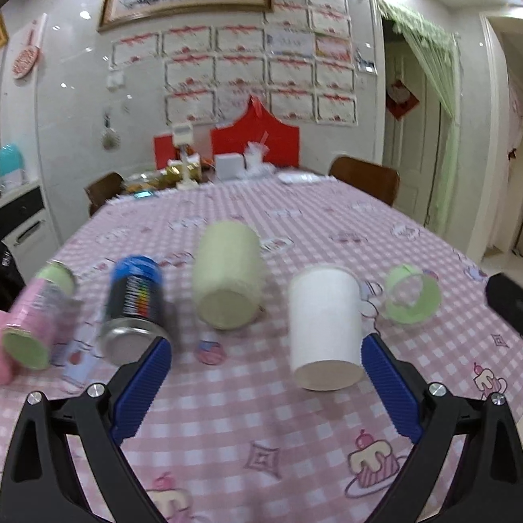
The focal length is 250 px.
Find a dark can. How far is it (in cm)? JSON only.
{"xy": [134, 315], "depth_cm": 16.6}
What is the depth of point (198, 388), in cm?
18.2
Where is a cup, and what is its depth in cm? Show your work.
Location: (324, 293)
Edges: (289, 329), (361, 326)
Size in pixels = sqrt((361 - 289)^2 + (329 - 326)^2) = 72 px
True size: about 5.5 cm
Distance from the camera = focal length * true size / size in pixels = 250 * 5.5 / 72 = 19.1 cm
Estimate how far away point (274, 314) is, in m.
0.26
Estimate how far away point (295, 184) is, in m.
0.76
